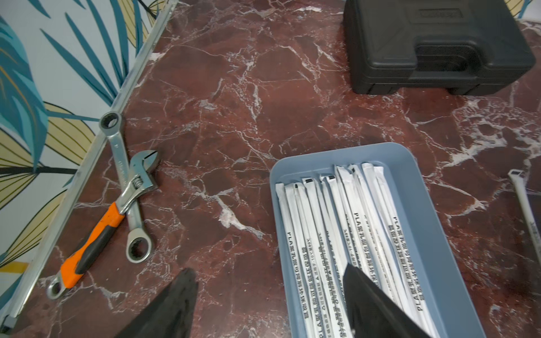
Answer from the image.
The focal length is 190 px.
(1) Could you work out how far sideways the hand has to go to line up with the blue-grey storage box seen at (x=449, y=304)? No need to be exact. Write numbers in words.
Solution: right twenty centimetres
(2) Could you work out how far sideways the hand has to go to line up with the black case seen at (x=453, y=45)? No need to be exact. Write numbers in words.
Solution: right twenty-seven centimetres
(3) Up-down offset from the TCP line to the black case seen at (x=453, y=45), per the wrist camera? No need to be exact. Write numbers in words.
Solution: up eleven centimetres
(4) Along the gripper's pointing direction, would the blue-grey storage box seen at (x=449, y=304) lie beyond a 13 centimetres advance? (yes/no)
Solution: no
